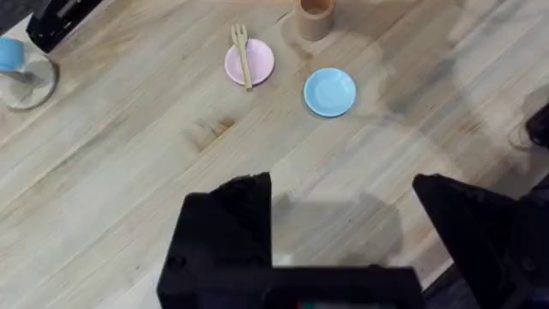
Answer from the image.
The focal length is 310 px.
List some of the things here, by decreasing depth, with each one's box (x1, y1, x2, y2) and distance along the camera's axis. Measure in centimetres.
1. wooden fork: [231, 24, 252, 89], 50.8 cm
2. pink plate: [225, 39, 274, 85], 50.0 cm
3. blue plate: [304, 68, 356, 117], 48.4 cm
4. brown cup: [296, 0, 335, 41], 45.3 cm

